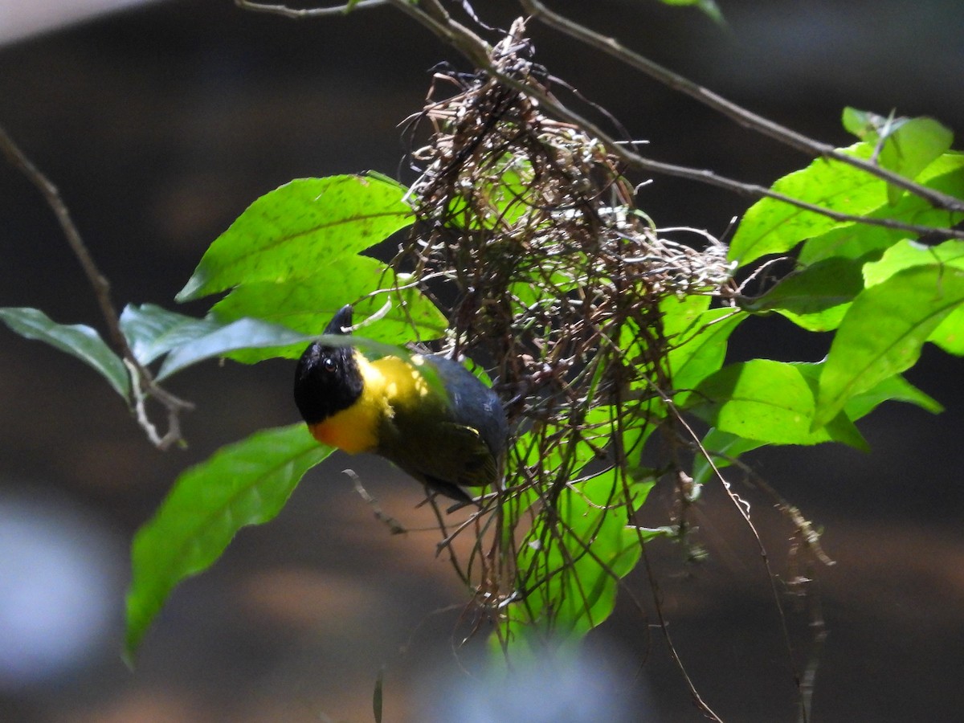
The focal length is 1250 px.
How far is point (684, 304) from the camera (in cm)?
48.0
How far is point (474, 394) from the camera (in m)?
0.442
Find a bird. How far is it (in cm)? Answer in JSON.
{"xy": [404, 413], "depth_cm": 44.3}
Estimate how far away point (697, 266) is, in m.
0.476
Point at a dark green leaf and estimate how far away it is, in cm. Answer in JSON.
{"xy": [213, 514], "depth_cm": 43.6}
